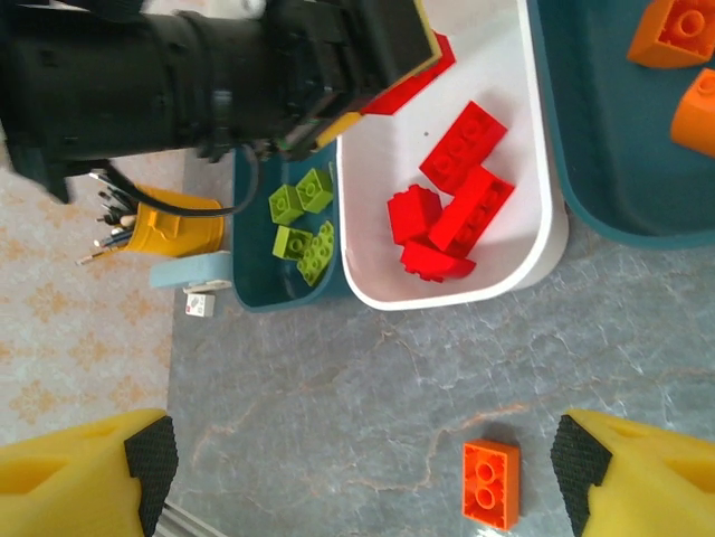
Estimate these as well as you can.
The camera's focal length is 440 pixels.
Question: What's the z-distance of pixel (x=56, y=468) from the camera? I need it in cm. A rough figure will do. Reply in plain English.
Answer: 7cm or so.

Question: If I'm looking through this camera, how far away is pixel (x=219, y=276)? I need it in cm. A rough figure will do. Reply in plain English.
Answer: Pixel (x=219, y=276) sits about 53cm away.

Question: Need depth of pixel (x=419, y=402) from the camera. I need it in cm. A rough figure will do. Reply in plain English.
Answer: About 35cm from the camera.

Question: What's the camera depth reading for pixel (x=299, y=145)? I need it in cm. A rough figure will do. Reply in plain English.
Answer: Roughly 25cm from the viewpoint.

Question: What distance separates pixel (x=647, y=457) from the camera? I need it in cm. A rough figure will do. Reply in plain English.
Answer: I'd estimate 7cm.

Question: What distance is pixel (x=283, y=33) from the camera at? I need it in cm. A rough figure will do. Reply in plain English.
Answer: That's 20cm.

Question: Is pixel (x=351, y=72) less than 12cm out from the lens?
Answer: No

